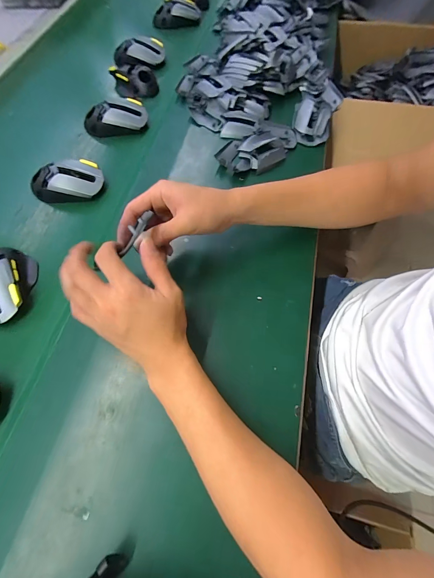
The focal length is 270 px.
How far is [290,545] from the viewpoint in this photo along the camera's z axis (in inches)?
7.92

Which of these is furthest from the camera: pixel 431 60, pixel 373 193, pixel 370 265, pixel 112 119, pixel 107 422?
pixel 370 265

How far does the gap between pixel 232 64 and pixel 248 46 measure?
0.144 feet

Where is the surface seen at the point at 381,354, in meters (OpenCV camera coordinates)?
(0.196, 0.079, 0.325)

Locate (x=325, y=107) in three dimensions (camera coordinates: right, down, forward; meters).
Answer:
(0.199, -0.333, 0.499)

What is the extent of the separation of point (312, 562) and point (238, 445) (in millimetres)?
88

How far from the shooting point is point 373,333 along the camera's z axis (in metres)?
0.34

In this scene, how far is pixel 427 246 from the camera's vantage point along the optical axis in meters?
1.10

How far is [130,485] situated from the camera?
0.27 metres

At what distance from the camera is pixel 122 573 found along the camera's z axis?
23.8cm

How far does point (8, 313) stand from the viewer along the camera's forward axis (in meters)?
0.34

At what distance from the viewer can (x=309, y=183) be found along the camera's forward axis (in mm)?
341

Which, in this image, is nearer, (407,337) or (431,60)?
(407,337)

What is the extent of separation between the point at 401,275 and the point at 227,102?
0.42 metres

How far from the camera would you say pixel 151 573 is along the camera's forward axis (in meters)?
0.24

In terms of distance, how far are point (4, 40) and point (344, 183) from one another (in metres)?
1.03

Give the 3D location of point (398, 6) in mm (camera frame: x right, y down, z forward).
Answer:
(502, -780, 750)

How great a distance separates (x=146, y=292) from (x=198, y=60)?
1.931ft

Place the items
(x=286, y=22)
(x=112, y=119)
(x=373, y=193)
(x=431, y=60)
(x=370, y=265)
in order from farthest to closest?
(x=370, y=265) → (x=431, y=60) → (x=286, y=22) → (x=112, y=119) → (x=373, y=193)

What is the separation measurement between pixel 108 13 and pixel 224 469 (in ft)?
4.42

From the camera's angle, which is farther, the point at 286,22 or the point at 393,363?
the point at 286,22

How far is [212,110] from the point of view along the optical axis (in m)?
0.51

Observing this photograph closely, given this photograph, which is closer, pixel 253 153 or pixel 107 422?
pixel 107 422
